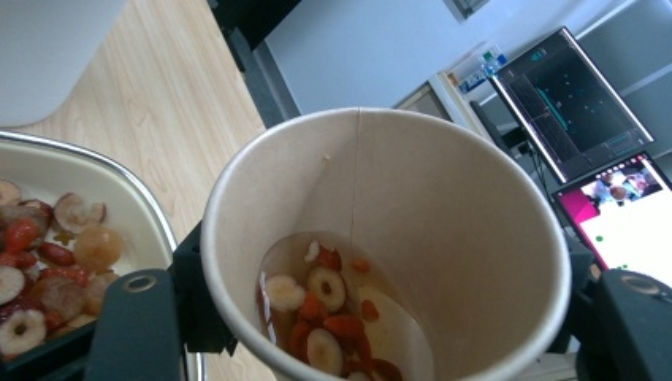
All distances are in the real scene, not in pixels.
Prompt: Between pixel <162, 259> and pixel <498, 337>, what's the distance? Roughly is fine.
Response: roughly 140 mm

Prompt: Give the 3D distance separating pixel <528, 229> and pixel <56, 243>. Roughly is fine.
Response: roughly 178 mm

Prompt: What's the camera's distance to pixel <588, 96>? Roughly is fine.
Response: roughly 1424 mm

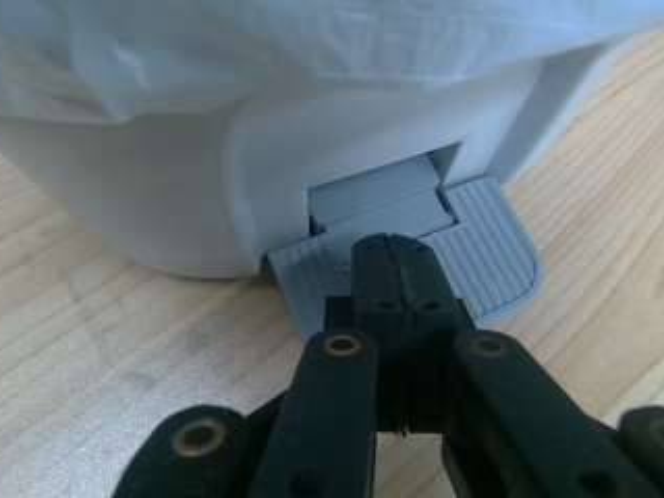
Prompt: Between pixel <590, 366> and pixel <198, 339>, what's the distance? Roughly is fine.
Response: roughly 102 mm

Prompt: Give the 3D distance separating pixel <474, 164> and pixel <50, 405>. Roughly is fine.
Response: roughly 116 mm

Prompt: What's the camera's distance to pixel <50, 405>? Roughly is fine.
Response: roughly 108 mm

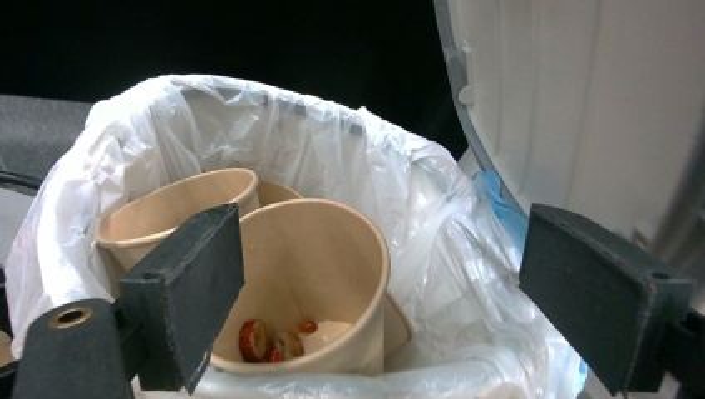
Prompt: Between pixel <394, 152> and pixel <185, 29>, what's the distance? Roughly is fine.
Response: roughly 978 mm

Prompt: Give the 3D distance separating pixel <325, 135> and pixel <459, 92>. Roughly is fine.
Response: roughly 91 mm

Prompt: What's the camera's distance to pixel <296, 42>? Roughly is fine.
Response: roughly 1078 mm

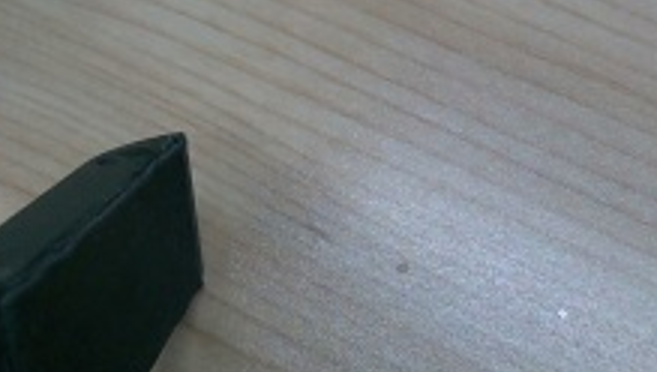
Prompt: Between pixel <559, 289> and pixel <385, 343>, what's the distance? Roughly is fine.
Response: roughly 26 mm

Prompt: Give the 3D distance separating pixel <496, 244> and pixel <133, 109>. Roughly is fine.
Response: roughly 65 mm

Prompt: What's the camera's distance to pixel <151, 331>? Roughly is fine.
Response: roughly 80 mm

